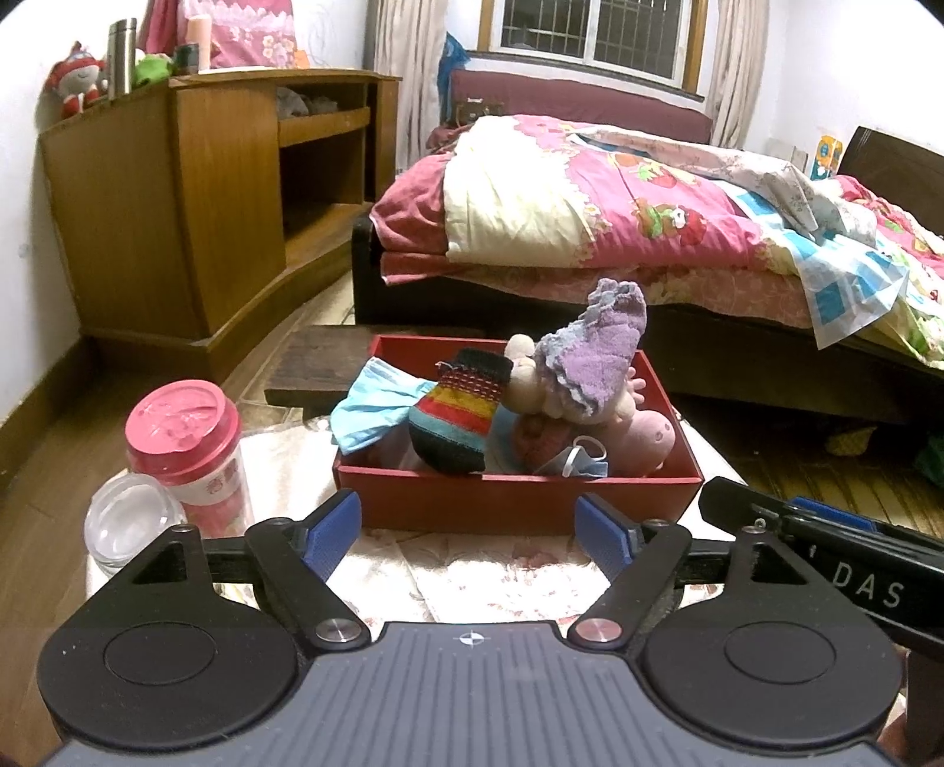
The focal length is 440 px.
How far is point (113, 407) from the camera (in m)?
0.758
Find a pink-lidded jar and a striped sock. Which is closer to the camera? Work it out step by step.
Pink-lidded jar: pixel (182, 432), depth ~ 21.8 cm
Striped sock: pixel (450, 422), depth ~ 29.5 cm
Comparison: 21.8 < 29.5
Answer: pink-lidded jar
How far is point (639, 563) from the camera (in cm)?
8.0
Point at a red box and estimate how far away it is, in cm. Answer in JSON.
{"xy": [430, 501], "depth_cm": 31.8}
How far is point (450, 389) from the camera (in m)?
0.305
